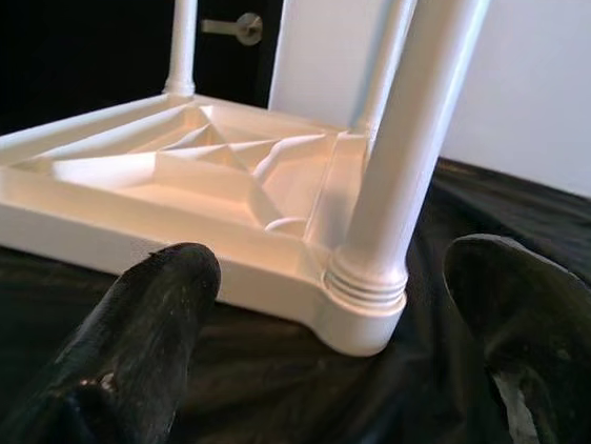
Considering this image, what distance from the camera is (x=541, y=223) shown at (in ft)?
1.788

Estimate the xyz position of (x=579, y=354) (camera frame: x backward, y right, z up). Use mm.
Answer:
(-62, 42, -19)

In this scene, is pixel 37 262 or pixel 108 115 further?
pixel 108 115

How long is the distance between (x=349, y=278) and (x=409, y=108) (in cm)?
10.2

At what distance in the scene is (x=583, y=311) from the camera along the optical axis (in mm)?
65

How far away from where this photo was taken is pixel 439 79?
20.1 centimetres

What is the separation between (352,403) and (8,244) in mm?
259

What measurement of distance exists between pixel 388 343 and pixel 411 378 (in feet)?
0.098

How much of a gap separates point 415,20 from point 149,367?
0.195 m

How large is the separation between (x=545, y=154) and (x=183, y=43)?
679 millimetres

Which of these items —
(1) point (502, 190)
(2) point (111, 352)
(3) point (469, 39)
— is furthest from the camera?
(1) point (502, 190)

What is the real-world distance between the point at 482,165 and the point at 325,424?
71.3 centimetres

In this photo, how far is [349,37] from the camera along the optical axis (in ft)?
2.573

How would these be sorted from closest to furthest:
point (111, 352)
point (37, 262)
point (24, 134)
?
point (111, 352) < point (37, 262) < point (24, 134)

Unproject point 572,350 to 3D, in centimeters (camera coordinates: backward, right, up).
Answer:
(-6.3, 4.1, -1.9)

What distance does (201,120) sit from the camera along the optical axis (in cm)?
64.3

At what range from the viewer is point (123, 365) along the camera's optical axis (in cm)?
6.1

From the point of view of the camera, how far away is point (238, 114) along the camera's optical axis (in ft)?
2.298

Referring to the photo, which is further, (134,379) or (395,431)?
(395,431)

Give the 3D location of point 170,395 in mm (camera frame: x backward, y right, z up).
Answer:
(-75, -22, -30)

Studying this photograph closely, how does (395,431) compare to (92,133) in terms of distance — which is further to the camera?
(92,133)

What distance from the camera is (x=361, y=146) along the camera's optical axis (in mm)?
687

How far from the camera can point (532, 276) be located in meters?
0.074
